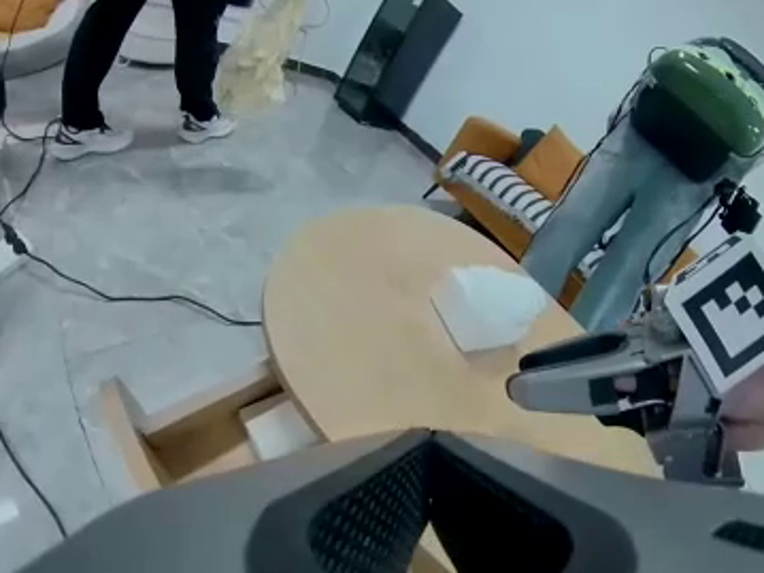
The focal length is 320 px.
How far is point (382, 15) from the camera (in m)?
1.851
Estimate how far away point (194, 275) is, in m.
0.704
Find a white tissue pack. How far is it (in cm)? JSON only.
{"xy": [488, 309], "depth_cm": 33.4}
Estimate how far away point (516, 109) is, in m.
1.946
